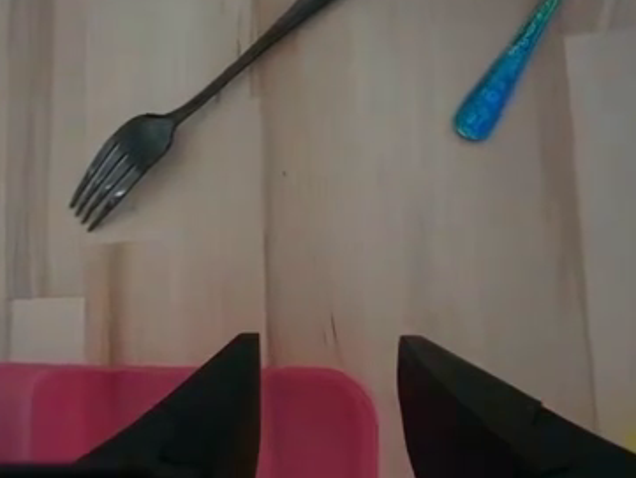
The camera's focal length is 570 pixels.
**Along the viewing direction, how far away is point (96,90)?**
294 mm.

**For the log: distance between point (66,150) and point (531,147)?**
227 mm.

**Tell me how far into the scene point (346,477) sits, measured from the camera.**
248 mm.

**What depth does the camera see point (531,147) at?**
258 mm.

